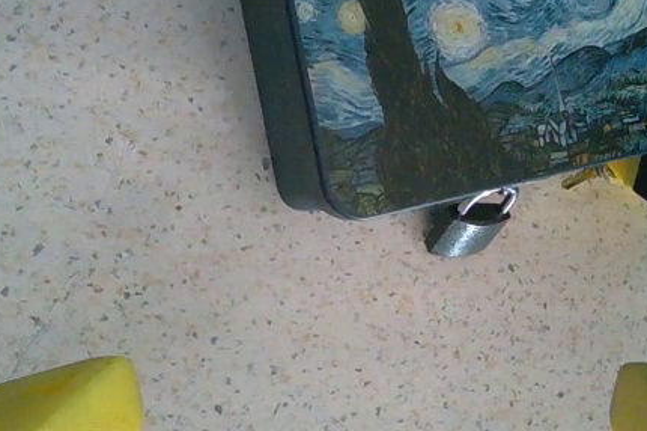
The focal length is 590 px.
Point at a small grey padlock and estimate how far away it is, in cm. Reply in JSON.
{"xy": [467, 226], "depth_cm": 26.0}
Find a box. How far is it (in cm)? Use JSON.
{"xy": [461, 12], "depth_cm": 20.9}
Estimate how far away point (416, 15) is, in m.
0.203
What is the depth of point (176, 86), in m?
0.246
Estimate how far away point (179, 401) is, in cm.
24.0
